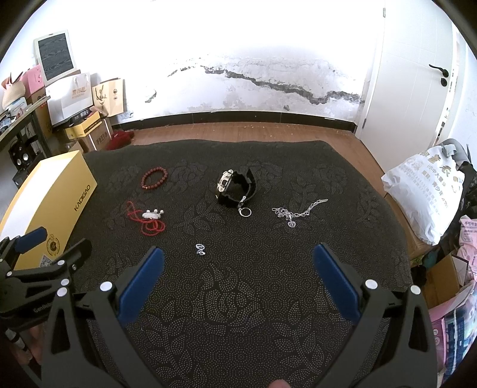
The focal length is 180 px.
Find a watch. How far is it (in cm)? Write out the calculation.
Location: (246, 181)
Opposite edges: (217, 187), (254, 194)
Size in the image = √((254 - 217)² + (194 - 187)²) = 38 px
Real size ≈ 6.7 cm
Distance = focal length · real size / size in the image = 180 · 6.7 / 38 = 31.7 cm
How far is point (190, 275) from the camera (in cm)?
23.6
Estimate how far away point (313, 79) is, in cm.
126.5
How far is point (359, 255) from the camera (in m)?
0.248
